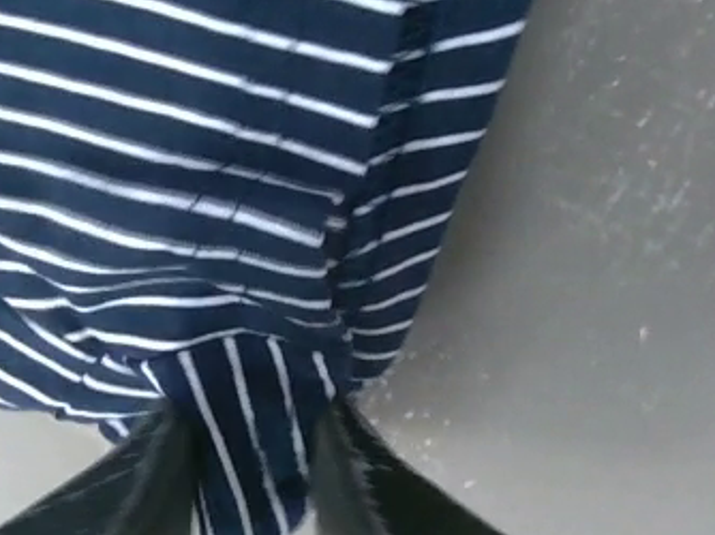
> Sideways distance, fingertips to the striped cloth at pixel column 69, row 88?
Close to 2.2 cm left.
